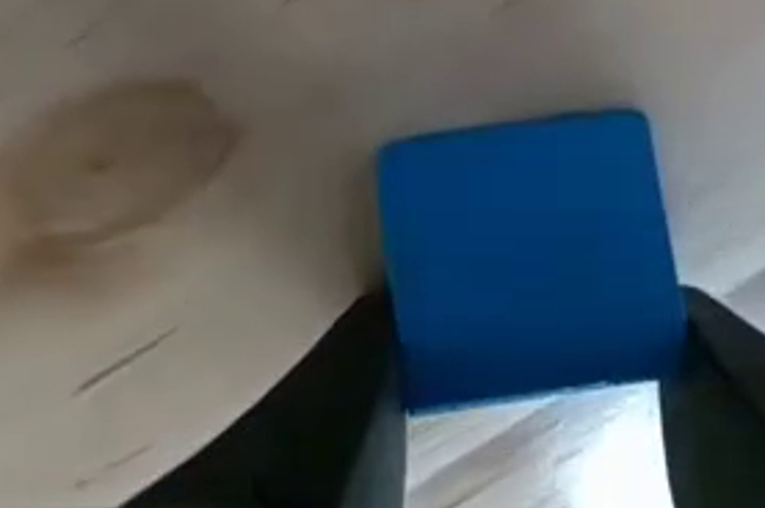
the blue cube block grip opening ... 2.9 cm
